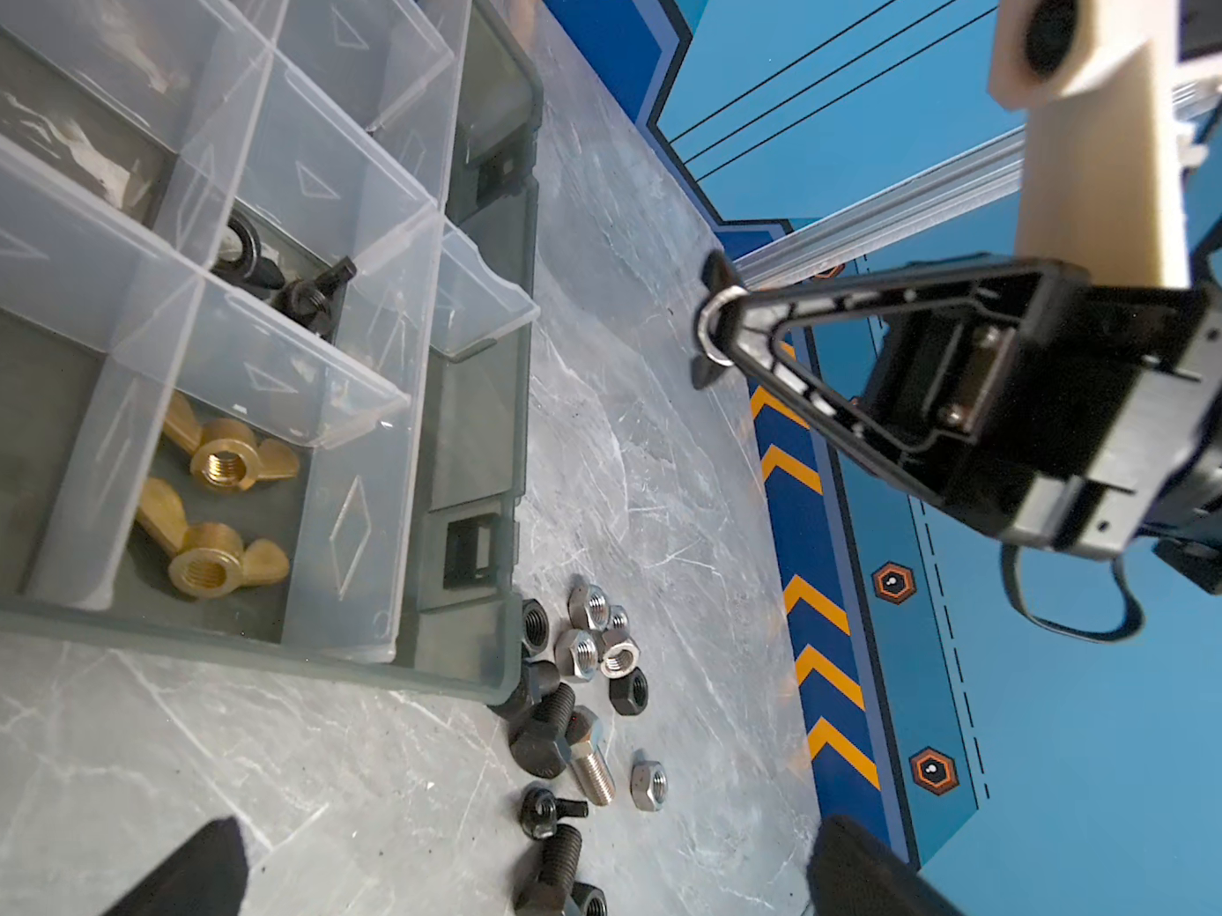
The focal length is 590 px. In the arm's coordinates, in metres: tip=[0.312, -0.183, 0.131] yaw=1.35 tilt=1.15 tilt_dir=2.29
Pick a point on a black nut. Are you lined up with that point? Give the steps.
Black nut: at (625, 687)
Spot straight below the gripper: (176, 814)
Error right in the picture ≈ 0.233 m
Error up in the picture ≈ 0.047 m
Picture right, in the arm's axes = (cos(yaw), sin(yaw)) = (cos(1.35), sin(1.35)) = (0.219, 0.976)
Picture up, in the arm's axes = (-sin(yaw), cos(yaw)) = (-0.976, 0.219)
Move = error right × picture right + error up × picture up = 0.233 × (0.219, 0.976) + 0.047 × (-0.976, 0.219) = (0.005, 0.238) m
Goal = tip + move = (0.312, -0.183) + (0.005, 0.238) = (0.317, 0.055) m
Length of the move = √(0.005² + 0.238²) = 0.238 m
Lined up (within 0.02 m)? 0.238 ≥ 0.02, so no
